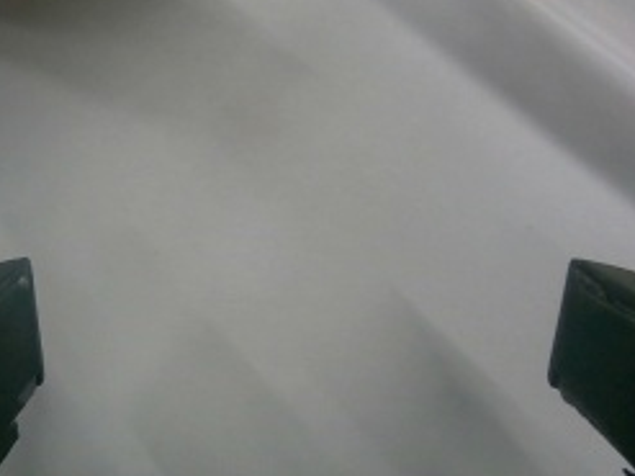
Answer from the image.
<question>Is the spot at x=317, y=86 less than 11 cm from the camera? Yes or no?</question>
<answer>No</answer>
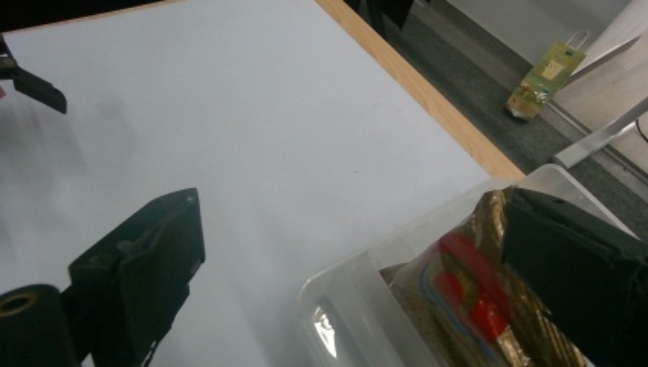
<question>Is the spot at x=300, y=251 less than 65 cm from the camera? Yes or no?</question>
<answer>Yes</answer>
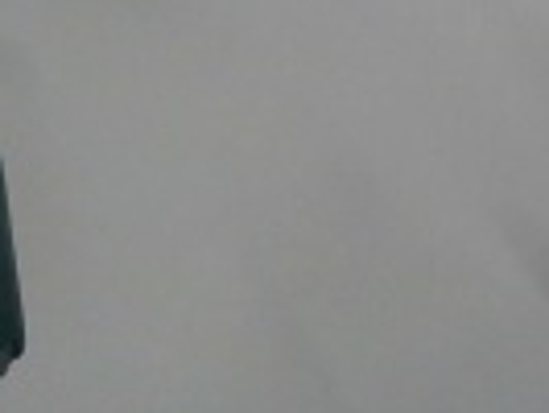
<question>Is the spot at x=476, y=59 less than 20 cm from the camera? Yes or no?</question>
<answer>No</answer>
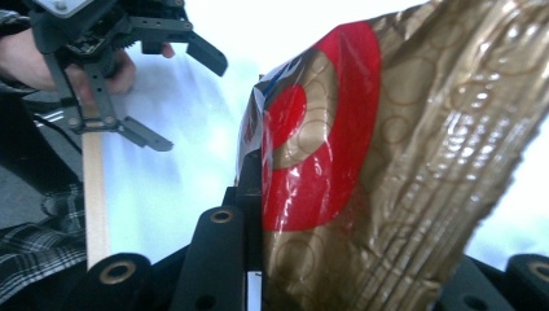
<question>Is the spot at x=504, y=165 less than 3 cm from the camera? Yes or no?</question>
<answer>No</answer>
